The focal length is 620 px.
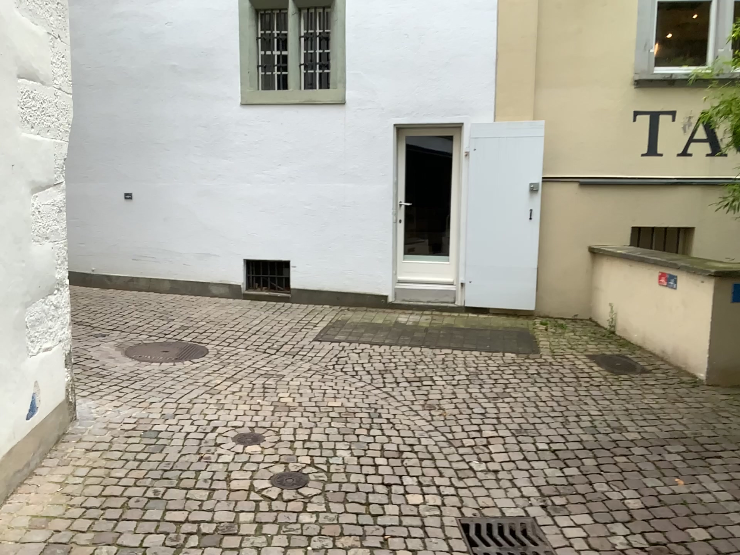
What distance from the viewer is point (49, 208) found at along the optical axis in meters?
3.43

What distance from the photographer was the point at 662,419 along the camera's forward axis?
425 centimetres

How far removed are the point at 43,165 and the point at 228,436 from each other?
1.89 metres

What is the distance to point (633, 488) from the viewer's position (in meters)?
3.30

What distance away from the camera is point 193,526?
2801 millimetres

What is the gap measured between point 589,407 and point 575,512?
1.53 metres

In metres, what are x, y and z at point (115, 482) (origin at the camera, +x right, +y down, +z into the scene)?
(-1.27, 1.05, 3.15)

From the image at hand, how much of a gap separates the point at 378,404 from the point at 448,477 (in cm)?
115

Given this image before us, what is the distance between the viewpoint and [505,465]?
3.57m

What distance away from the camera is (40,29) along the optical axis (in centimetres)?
333

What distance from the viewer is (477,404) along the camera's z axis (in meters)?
4.55

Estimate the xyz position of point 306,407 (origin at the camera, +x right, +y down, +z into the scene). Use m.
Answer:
(-0.41, 0.92, 4.38)

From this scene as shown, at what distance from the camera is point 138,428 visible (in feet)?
12.6

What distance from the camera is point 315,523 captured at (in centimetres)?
288

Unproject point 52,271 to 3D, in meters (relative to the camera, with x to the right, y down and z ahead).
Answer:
(-1.79, -0.03, 3.54)

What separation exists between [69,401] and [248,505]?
63.2 inches
